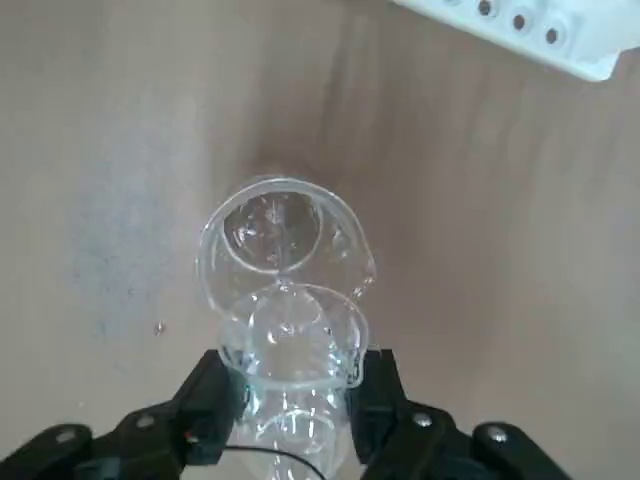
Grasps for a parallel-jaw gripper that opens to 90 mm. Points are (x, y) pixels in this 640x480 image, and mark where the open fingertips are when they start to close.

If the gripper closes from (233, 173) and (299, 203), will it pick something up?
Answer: No

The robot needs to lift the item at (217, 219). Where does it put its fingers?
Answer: [[257, 163], [268, 211]]

